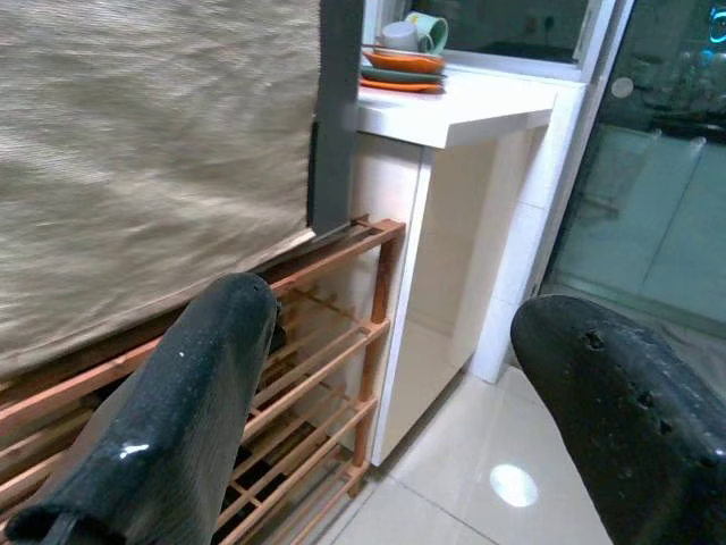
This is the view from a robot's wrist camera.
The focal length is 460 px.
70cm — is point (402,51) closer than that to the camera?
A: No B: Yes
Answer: A
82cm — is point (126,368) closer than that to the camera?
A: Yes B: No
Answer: A
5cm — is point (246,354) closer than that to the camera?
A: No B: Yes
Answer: A
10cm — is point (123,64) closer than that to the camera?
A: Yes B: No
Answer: B
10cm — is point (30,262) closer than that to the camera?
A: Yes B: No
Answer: B
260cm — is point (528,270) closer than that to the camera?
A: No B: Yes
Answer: B
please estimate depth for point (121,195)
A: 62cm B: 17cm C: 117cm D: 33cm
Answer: D
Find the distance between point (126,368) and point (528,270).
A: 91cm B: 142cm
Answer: A
